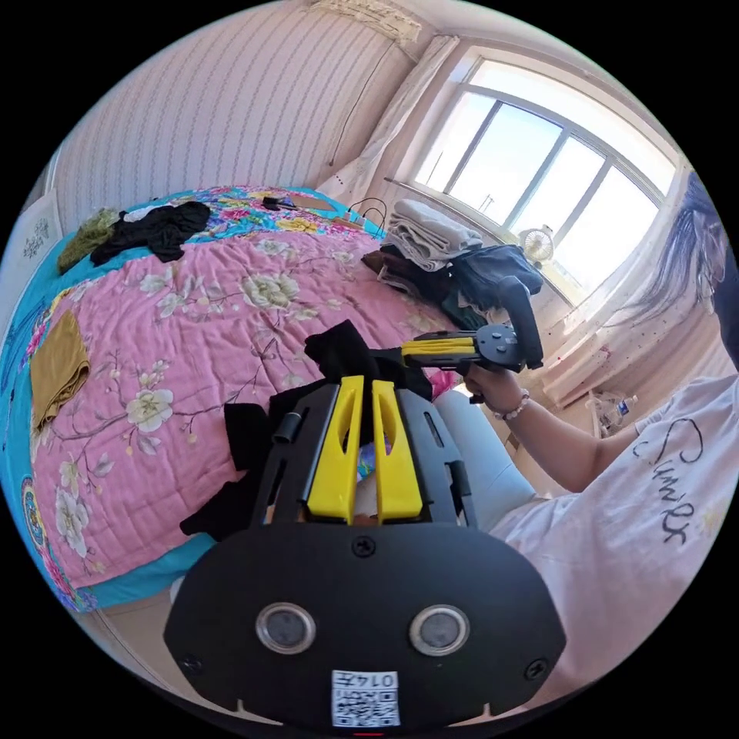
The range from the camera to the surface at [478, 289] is 74.1 centimeters.
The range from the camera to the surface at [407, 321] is 78.9 centimeters.
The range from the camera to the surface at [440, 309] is 95.7 centimeters.
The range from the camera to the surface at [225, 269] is 60.4 centimeters.
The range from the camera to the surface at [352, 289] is 78.4 centimeters.
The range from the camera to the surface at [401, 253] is 78.3 centimeters.
